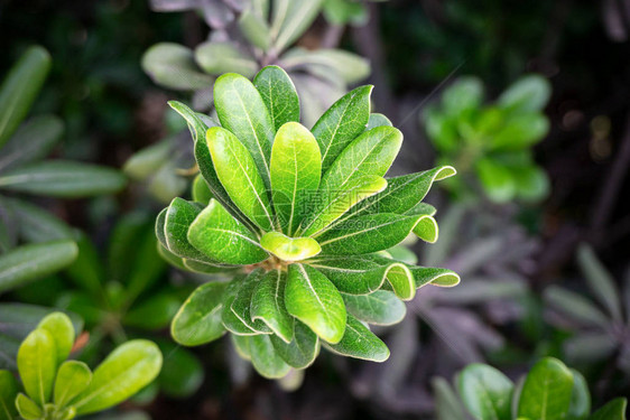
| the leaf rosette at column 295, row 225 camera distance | 13 inches |
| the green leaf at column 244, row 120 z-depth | 12 inches |
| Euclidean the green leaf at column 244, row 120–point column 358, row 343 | 5 inches |
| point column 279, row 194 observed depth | 12 inches |
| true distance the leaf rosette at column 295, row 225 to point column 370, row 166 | 2 inches |
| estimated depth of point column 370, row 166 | 12 inches |
